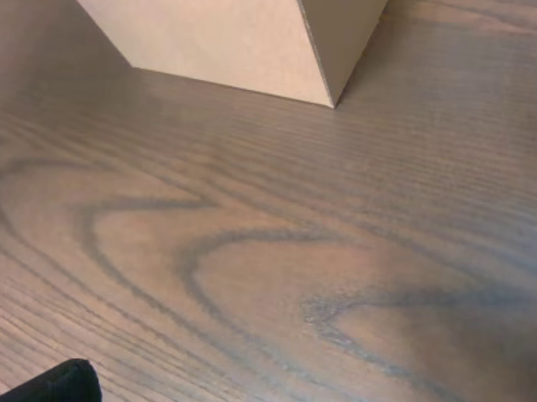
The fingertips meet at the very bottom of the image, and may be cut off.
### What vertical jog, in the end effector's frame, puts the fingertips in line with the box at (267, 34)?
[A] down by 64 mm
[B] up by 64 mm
B

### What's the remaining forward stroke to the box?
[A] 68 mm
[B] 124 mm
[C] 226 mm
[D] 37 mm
C

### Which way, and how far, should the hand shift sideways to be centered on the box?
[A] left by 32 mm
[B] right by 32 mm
A

